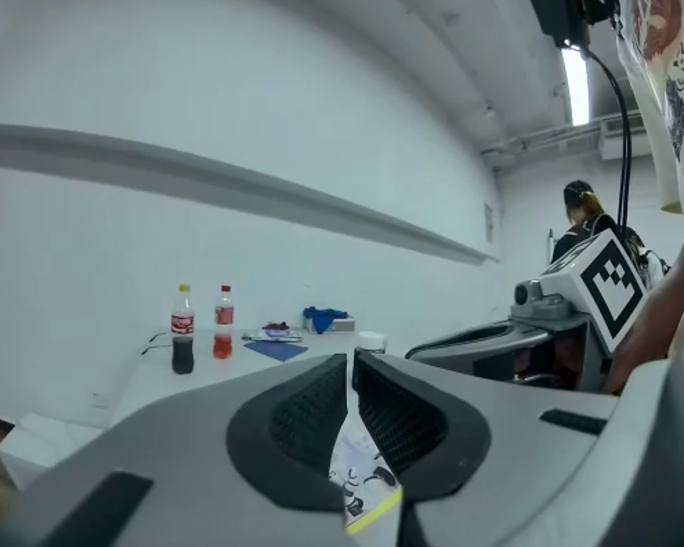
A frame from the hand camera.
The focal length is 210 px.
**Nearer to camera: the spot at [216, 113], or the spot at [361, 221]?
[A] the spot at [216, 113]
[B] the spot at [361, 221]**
A

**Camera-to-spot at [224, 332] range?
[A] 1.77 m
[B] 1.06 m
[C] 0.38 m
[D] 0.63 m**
D

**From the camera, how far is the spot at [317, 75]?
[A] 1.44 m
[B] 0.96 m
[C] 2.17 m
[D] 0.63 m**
B

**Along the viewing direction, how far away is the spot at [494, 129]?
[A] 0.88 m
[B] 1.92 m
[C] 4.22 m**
B

